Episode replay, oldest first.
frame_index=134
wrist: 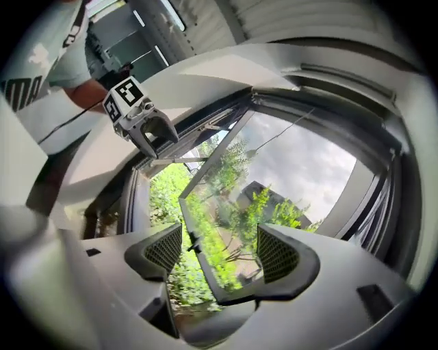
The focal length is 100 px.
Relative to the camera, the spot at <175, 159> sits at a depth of 53.4 centimetres.
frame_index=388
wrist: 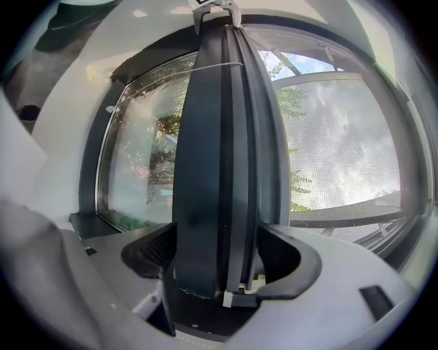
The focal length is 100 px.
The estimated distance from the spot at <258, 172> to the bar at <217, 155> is 4.7 centimetres.
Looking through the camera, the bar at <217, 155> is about 11.2 centimetres away.
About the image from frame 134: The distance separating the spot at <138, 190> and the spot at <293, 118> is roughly 74.1 centimetres.
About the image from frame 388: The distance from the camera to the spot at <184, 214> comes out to 11.7 centimetres.
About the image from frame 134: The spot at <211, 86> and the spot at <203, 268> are 85.1 centimetres apart.
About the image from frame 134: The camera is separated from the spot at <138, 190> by 36.0 centimetres.
